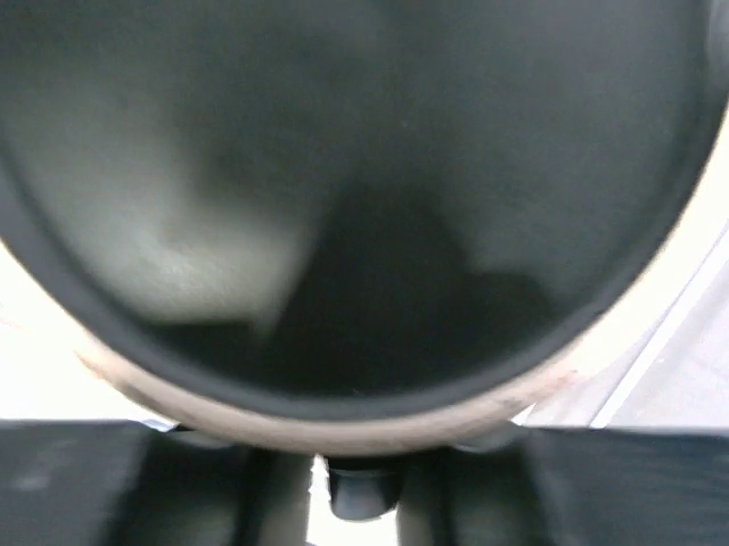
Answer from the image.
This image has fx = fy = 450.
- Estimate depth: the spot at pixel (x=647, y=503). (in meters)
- Approx. 0.031 m.
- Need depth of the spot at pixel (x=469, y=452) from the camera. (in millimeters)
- Approx. 43 mm.
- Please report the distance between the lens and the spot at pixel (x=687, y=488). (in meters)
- Approx. 0.031 m.
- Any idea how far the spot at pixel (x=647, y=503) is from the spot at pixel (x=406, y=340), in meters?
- Approx. 0.034 m.
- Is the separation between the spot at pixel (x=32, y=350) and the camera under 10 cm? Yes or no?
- No.
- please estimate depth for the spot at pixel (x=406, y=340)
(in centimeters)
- Approx. 6.1 cm.
